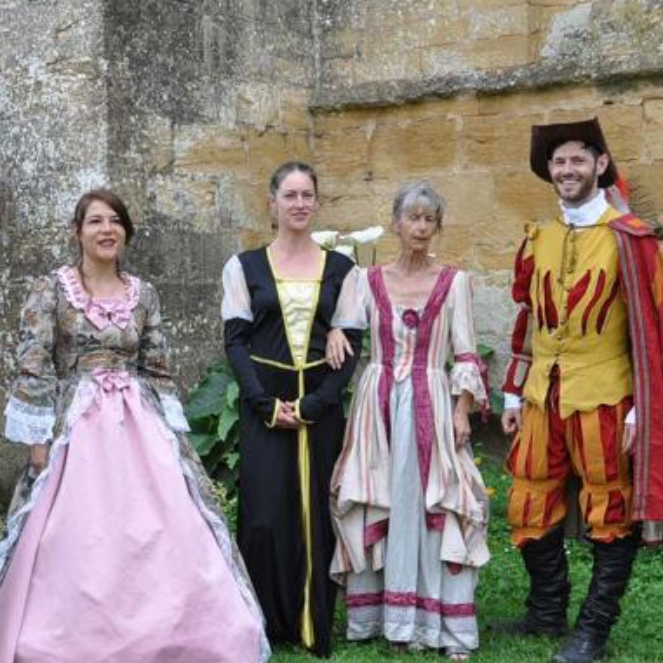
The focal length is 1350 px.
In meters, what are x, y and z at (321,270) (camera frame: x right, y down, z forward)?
(-0.04, -0.22, 4.92)

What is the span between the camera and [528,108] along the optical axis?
711 cm

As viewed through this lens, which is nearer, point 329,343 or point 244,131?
point 329,343

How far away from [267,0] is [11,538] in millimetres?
4046

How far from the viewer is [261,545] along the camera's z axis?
4.84m

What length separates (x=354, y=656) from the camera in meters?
4.72

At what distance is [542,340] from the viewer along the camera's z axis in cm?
470

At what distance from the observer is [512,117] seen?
715 centimetres

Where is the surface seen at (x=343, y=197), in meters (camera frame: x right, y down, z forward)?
(0.07, -0.75, 7.67)

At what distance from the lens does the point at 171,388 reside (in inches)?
182

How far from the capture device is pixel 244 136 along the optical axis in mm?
7325

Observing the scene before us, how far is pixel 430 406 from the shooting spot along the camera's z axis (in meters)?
4.84

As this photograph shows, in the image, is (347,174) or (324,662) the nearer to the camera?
(324,662)

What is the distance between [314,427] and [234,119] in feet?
9.25

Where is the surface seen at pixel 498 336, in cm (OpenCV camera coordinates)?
(90, 3, 735)

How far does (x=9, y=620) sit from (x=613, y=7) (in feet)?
15.1

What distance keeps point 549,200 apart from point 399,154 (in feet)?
2.96

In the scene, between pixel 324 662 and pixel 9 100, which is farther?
pixel 9 100

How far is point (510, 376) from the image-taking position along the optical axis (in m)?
4.87

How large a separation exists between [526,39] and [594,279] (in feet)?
10.0

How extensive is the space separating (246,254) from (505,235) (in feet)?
8.39
